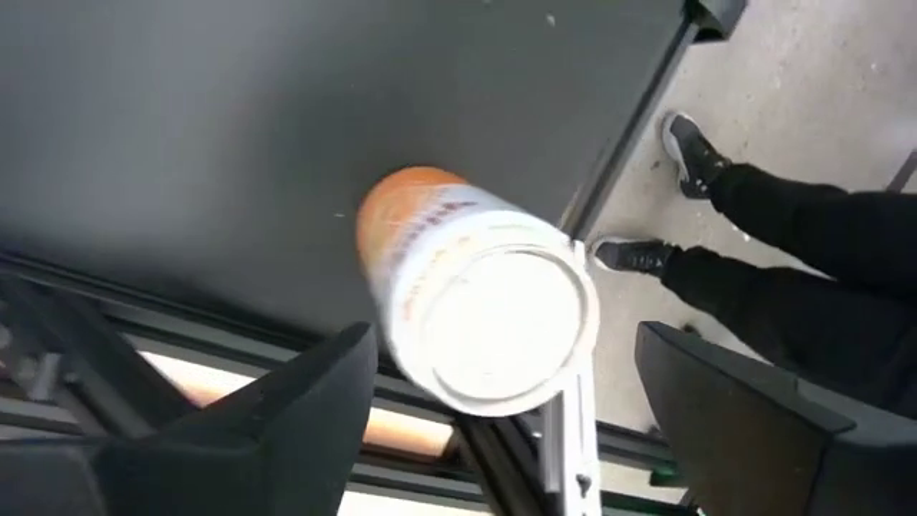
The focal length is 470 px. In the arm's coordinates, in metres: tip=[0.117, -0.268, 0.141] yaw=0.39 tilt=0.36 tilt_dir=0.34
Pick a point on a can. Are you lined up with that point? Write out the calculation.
Can: at (482, 287)
Where the gripper would land: (470, 305)
Offset right in the image ≈ 0.004 m
Offset up in the image ≈ 0.004 m
Image right, in the arm's axes = (cos(yaw), sin(yaw)) = (cos(0.39), sin(0.39)) = (0.925, 0.380)
Image up, in the arm's axes = (-sin(yaw), cos(yaw)) = (-0.380, 0.925)
Move = offset right · image right + offset up · image up = 0.004 · (0.925, 0.380) + 0.004 · (-0.380, 0.925) = (0.002, 0.005) m
Goal = tip + move = (0.117, -0.268) + (0.002, 0.005) = (0.119, -0.263) m
Distance to move = √(0.002² + 0.005²) = 0.005 m
Lined up (within 0.02 m)? 0.005 < 0.02, so yes
